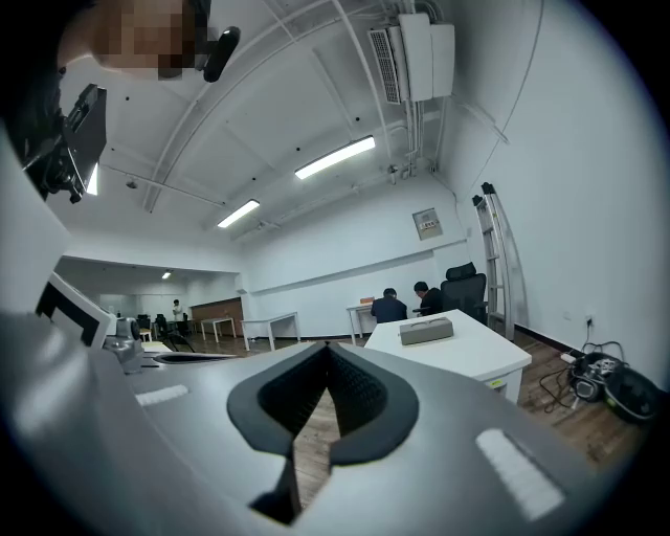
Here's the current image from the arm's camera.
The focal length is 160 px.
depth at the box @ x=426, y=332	0.63 metres
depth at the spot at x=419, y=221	2.83 metres
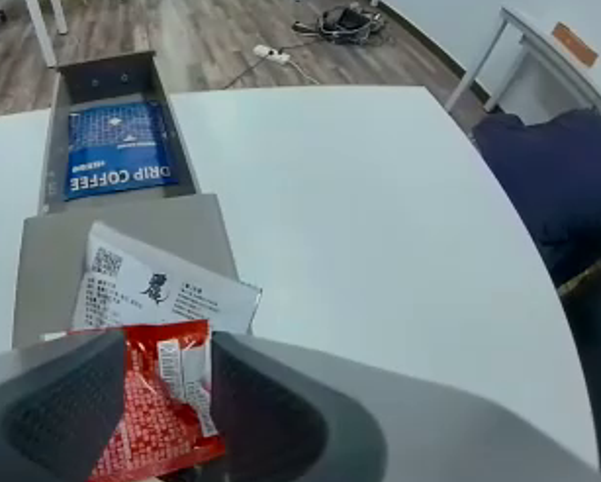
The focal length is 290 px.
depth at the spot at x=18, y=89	1.01 metres
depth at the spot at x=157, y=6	1.77 metres
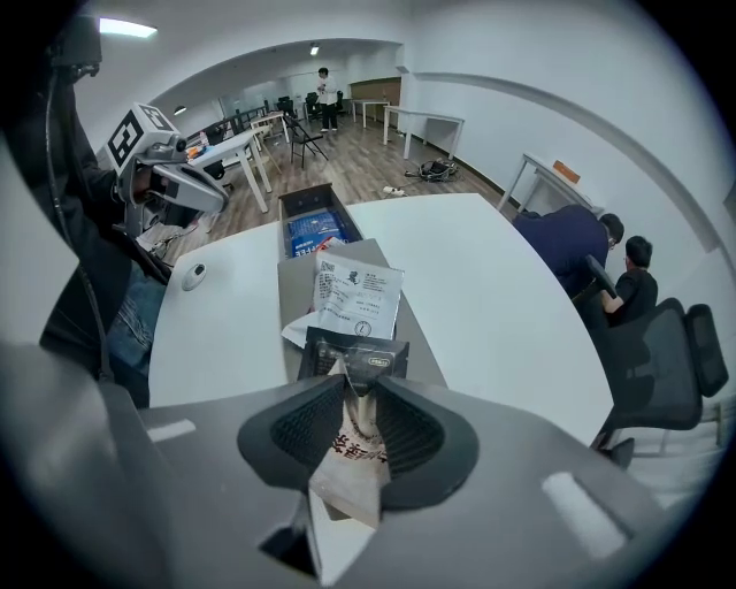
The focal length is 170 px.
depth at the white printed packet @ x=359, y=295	0.16 metres
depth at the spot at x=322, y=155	2.58 metres
